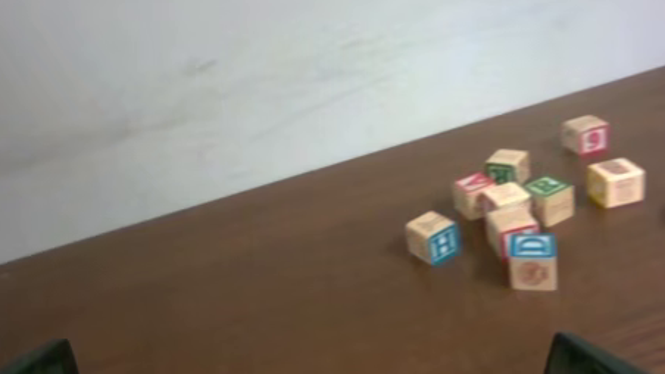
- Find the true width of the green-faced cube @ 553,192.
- I'd estimate 1.3in.
